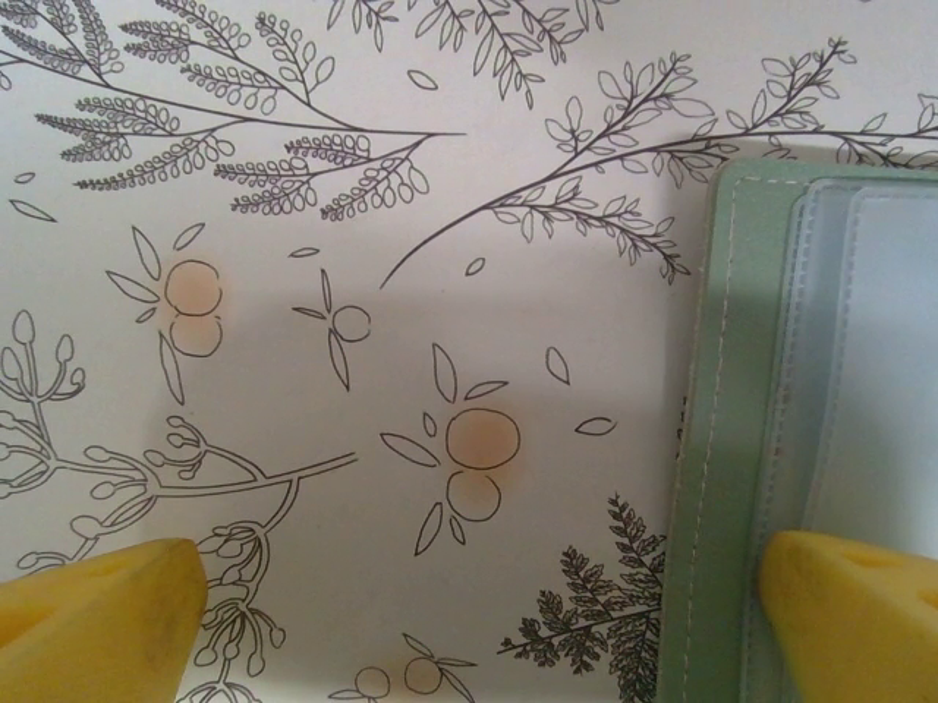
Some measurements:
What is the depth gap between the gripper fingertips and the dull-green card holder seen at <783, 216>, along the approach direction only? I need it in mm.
16 millimetres.
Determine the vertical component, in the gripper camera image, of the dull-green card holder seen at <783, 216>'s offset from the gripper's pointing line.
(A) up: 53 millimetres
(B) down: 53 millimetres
A
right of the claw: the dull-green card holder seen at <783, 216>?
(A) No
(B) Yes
B
